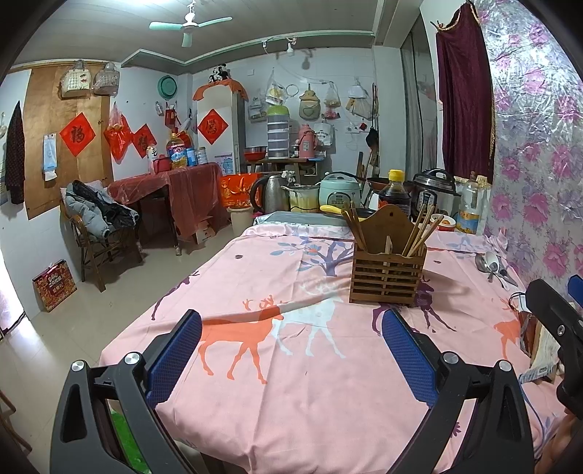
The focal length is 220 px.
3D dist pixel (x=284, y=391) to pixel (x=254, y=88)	304 cm.
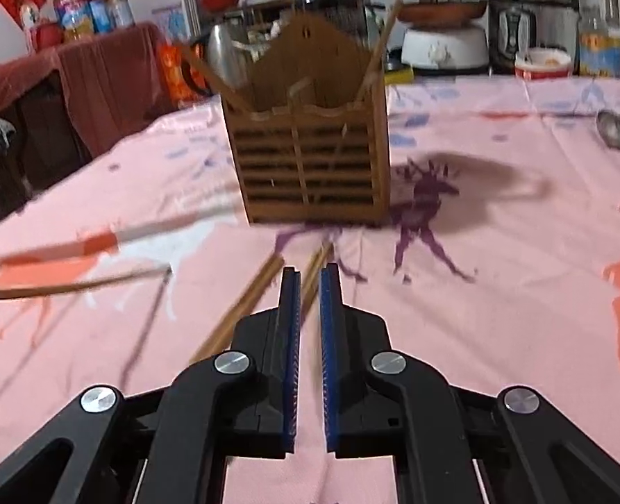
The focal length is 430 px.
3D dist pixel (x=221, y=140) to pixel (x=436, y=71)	55 cm.
